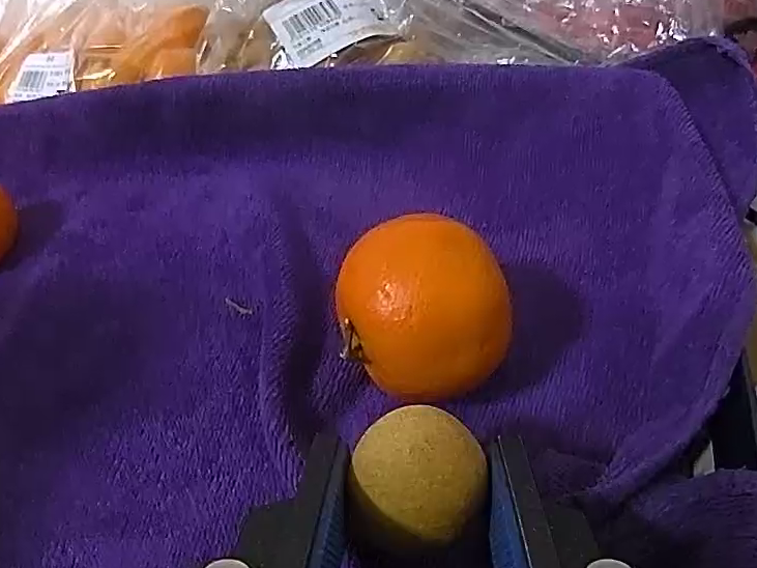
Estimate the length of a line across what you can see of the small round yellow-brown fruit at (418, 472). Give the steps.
Physical size ≈ 2.6 cm
Endpoints: (418, 405), (418, 547)
Size in the image = 547 - 405 = 142 px
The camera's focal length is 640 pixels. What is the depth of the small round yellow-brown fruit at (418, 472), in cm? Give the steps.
Distance = focal length · physical size / size in the image = 640 · 2.6 / 142 = 11.7 cm
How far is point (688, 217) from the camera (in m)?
0.15
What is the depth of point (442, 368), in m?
0.14
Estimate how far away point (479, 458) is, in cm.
11.1
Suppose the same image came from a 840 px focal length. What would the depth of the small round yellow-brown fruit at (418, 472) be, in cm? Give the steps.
Distance = focal length · physical size / size in the image = 840 · 2.6 / 142 = 15.4 cm
